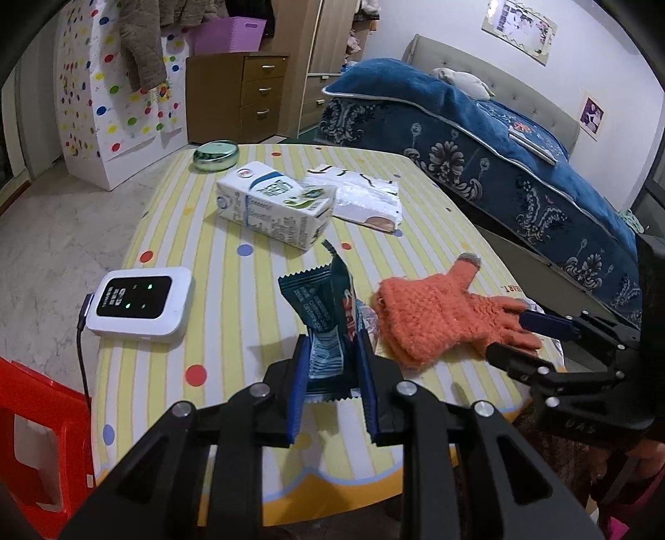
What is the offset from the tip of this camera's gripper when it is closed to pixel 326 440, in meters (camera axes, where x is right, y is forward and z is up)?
(-0.003, 0.001, -0.060)

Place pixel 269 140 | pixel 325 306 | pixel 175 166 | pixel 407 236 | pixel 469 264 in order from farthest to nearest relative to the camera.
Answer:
pixel 269 140 > pixel 175 166 > pixel 407 236 > pixel 469 264 > pixel 325 306

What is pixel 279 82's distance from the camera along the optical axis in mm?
1154

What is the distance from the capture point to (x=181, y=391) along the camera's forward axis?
0.428ft

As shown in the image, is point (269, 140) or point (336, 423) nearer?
point (336, 423)

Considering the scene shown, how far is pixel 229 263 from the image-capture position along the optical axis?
20.5cm

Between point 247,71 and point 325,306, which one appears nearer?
point 325,306

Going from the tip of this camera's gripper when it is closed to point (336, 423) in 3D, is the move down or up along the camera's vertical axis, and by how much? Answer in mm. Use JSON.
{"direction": "down", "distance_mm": 52}

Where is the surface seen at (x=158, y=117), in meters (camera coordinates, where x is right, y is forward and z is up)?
(-0.937, 0.932, 0.885)

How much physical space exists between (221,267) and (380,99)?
1.655 ft

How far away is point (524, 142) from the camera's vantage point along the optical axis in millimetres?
425

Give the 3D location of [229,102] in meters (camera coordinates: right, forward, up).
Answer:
(-0.539, 1.031, 0.939)

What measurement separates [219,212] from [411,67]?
0.553 meters

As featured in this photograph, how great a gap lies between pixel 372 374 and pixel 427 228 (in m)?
0.254

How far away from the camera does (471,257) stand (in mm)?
252

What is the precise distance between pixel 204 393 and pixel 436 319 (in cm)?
16.5

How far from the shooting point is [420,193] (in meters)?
0.360

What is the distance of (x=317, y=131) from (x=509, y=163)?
1.602 feet

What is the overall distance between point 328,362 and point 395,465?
0.278ft

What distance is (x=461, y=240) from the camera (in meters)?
0.297

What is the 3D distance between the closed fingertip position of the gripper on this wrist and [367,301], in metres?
0.083

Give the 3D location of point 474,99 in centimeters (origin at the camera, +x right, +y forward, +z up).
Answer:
(111.5, 139.6, 141.7)

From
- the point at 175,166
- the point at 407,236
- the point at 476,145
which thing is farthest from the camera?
the point at 476,145

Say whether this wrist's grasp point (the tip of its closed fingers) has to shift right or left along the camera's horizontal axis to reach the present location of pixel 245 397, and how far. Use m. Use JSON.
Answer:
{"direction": "left", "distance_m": 0.028}

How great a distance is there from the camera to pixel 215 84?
955 millimetres

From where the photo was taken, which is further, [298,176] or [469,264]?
[298,176]

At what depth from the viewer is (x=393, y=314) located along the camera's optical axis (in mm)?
177
